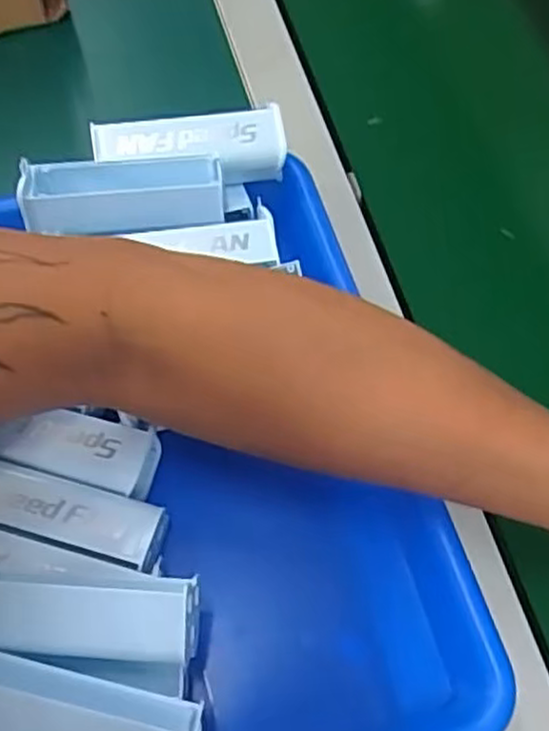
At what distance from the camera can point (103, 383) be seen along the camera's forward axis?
268 mm

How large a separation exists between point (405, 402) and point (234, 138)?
0.201 metres

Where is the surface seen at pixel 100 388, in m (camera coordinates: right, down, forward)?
(-0.064, 0.010, 0.268)

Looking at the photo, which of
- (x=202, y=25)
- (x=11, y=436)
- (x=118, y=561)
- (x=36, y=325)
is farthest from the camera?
(x=202, y=25)

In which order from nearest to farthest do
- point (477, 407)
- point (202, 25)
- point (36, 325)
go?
1. point (36, 325)
2. point (477, 407)
3. point (202, 25)

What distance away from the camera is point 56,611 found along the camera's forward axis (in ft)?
0.894

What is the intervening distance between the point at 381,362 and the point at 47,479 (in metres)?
0.168

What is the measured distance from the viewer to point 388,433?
0.278 m

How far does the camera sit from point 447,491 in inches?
11.54

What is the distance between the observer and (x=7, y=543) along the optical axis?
1.031ft

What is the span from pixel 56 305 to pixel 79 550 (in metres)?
0.124

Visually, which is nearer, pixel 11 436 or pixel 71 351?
pixel 71 351

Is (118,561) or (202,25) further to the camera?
(202,25)

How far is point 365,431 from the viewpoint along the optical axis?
0.915 feet

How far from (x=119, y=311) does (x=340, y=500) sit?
0.465ft

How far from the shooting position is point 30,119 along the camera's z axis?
0.507m

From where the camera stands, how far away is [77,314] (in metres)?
0.251

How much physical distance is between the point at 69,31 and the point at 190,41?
0.179 m

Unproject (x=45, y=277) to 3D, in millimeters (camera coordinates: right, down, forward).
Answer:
(-77, -28, 249)

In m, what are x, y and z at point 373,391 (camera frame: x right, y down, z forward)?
(0.036, 0.011, 0.270)

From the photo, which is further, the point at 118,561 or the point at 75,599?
the point at 118,561

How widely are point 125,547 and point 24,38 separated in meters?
0.369

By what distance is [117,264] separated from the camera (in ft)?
0.873
